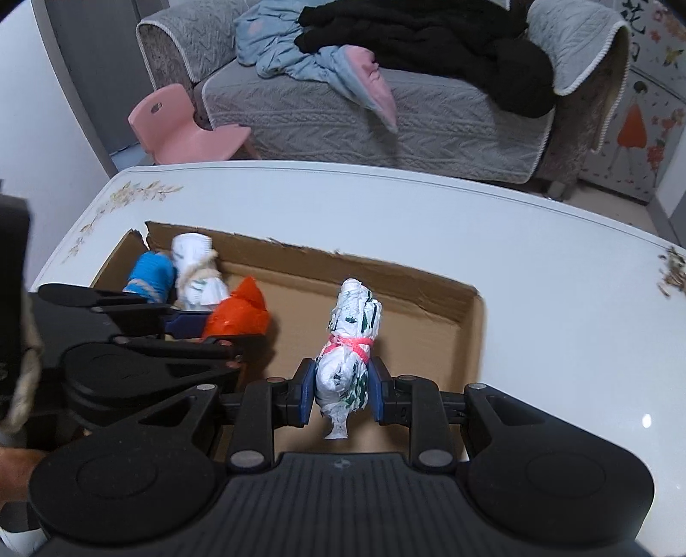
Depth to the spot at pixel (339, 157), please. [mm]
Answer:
977 mm
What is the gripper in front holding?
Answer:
a white wrapped bundle with a pink tie
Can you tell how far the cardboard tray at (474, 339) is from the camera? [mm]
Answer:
189 mm
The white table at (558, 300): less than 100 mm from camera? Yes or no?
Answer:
no
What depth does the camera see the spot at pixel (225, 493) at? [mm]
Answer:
45 mm
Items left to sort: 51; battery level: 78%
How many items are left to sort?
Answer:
51 items
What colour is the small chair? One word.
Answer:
pink
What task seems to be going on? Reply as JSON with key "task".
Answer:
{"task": "moving small wrapped bundles into or out of a cardboard box"}
